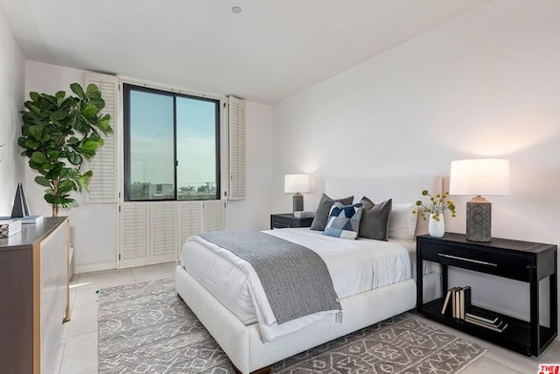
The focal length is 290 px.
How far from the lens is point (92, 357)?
1934mm

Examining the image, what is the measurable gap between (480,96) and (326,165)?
6.78 feet

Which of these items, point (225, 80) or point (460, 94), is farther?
point (225, 80)

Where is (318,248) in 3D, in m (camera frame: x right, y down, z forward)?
(0.31, 0.50, 2.33)

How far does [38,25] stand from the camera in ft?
9.38

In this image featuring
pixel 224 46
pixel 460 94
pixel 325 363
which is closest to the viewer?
pixel 325 363

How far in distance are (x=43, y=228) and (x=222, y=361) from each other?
1401 mm

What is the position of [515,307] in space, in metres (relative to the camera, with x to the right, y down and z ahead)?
(1.94, 1.00, 2.40)

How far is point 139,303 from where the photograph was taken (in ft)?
9.27

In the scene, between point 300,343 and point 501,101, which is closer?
point 300,343

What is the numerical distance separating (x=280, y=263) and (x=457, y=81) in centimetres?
243

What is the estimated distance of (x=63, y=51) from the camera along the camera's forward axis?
3399 mm

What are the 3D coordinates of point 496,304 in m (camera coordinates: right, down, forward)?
(1.86, 1.02, 2.50)

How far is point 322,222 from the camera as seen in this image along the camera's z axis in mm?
3369

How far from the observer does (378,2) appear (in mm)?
2544

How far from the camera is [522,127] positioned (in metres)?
2.39

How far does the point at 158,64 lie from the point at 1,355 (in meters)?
3.43

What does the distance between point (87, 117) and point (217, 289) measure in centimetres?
275

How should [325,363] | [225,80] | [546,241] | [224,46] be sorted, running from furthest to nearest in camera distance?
[225,80] → [224,46] → [546,241] → [325,363]

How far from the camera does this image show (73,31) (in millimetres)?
2957

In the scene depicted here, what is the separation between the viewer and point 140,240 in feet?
14.0

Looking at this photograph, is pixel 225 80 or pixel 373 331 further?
pixel 225 80

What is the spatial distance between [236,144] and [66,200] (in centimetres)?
264
